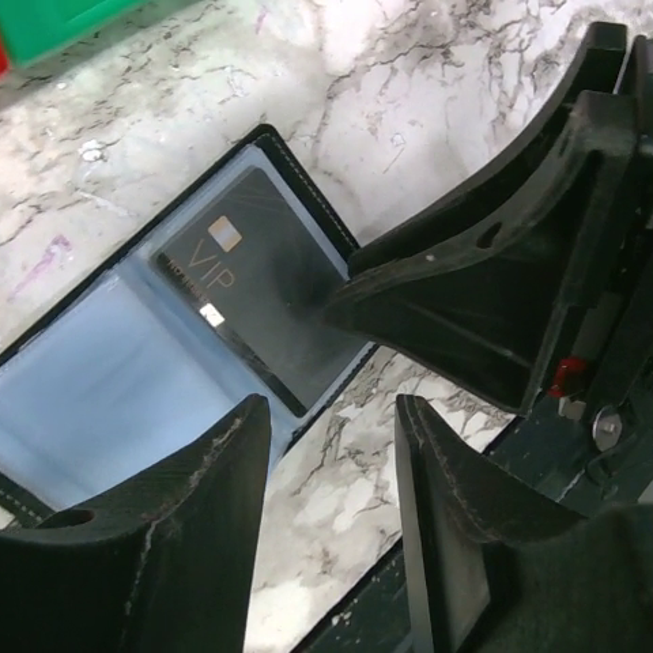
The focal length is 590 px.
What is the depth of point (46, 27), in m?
0.15
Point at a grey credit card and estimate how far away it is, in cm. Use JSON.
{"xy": [255, 275], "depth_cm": 22.1}
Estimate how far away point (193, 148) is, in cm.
21.4
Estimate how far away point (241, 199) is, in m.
0.21
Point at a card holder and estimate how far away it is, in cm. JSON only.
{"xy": [187, 329], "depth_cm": 20.8}
